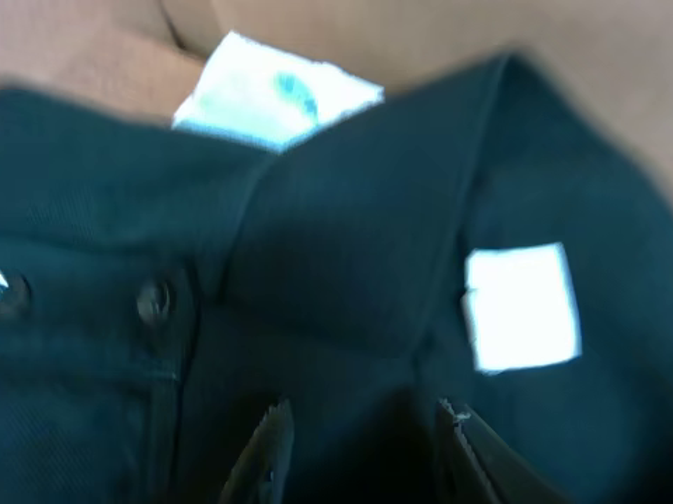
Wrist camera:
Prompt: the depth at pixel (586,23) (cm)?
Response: 17.8 cm

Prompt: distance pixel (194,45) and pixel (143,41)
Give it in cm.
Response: 3.7 cm

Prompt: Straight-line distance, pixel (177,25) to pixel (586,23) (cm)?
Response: 30.5 cm

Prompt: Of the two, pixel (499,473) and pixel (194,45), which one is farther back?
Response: pixel (194,45)

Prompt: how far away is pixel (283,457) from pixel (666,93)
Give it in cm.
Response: 20.7 cm

